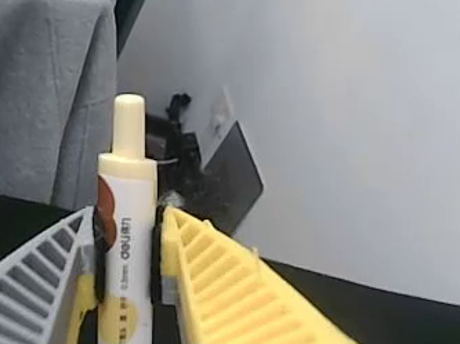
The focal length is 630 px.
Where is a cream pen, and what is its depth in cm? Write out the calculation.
Pixel: (127, 257)
Opposite edges: (106, 273), (151, 273)
Size in pixels = 151 - 106 = 45 px
Physical size ≈ 1.0 cm
Distance = focal length · physical size / size in pixels = 630 · 1.0 / 45 = 14.0 cm
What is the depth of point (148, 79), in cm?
218.0
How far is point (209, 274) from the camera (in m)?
0.111
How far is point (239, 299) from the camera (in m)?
0.104
